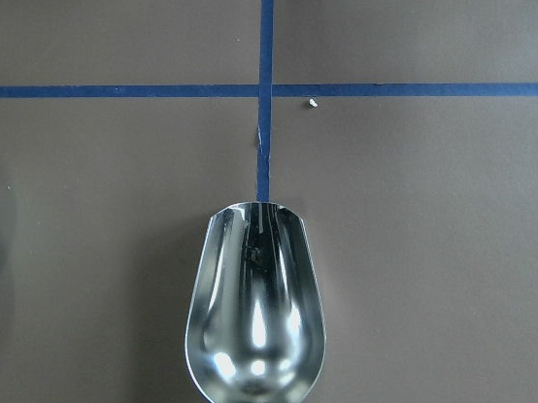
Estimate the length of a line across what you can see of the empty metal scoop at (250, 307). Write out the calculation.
True size ≈ 9.4 cm
Opposite edges: (190, 307), (320, 307)
Size in pixels = 320 − 190 = 130 px
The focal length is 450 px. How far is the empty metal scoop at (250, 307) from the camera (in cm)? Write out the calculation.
Depth = focal length × true size ÷ size in pixels = 450 × 9.4 ÷ 130 = 32.5 cm
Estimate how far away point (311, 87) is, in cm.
35.7
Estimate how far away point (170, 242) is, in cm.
36.1
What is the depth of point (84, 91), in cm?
37.4
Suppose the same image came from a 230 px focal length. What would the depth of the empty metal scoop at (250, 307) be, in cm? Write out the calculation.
Depth = focal length × true size ÷ size in pixels = 230 × 9.4 ÷ 130 = 16.6 cm
